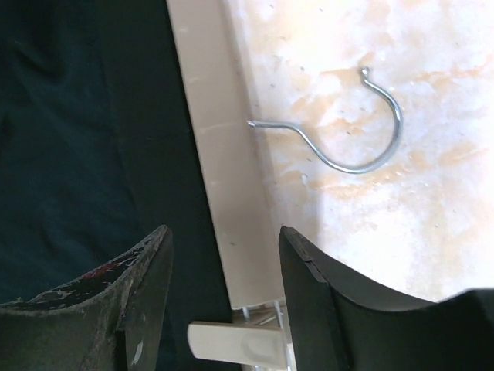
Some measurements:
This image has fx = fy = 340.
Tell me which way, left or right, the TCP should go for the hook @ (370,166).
The answer is right.
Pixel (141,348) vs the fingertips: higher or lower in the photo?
In the photo, pixel (141,348) appears lower than the fingertips.
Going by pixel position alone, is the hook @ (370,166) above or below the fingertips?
In the shot, the hook @ (370,166) is above the fingertips.
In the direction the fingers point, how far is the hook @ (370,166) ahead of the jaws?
3.9cm.
